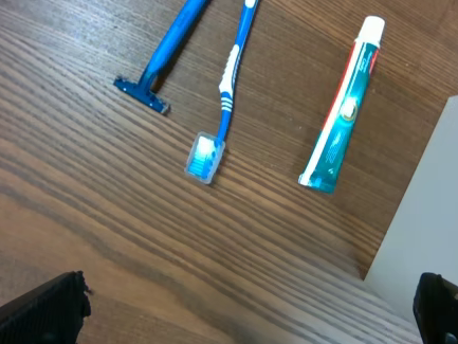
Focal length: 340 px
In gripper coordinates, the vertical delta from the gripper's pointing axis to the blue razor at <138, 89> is 0.012 metres up.
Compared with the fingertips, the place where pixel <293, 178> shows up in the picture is higher.
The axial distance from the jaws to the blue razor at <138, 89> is 0.185 metres.
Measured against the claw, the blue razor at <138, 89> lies left.
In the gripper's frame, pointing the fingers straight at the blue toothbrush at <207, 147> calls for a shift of 0.034 metres left and 0.030 metres down.
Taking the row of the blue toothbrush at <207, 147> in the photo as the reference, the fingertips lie below it.
